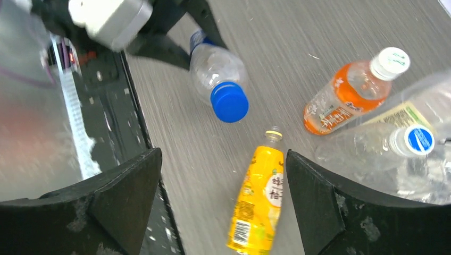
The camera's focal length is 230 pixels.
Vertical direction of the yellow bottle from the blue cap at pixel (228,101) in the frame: down
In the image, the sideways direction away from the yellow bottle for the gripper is left.
